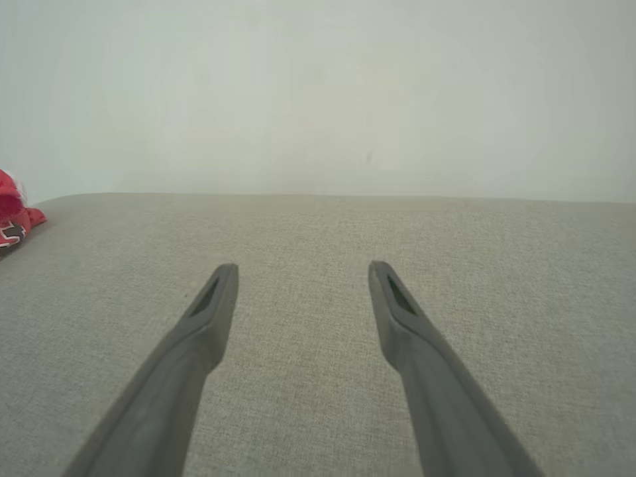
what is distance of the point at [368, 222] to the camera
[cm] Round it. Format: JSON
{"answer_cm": 33}
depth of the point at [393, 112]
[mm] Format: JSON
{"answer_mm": 486}
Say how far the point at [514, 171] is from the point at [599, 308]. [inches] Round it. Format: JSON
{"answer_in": 13}
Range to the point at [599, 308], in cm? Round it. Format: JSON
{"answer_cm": 20}
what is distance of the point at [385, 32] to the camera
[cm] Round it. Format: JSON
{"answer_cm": 44}
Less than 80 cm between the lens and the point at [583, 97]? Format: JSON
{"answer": true}
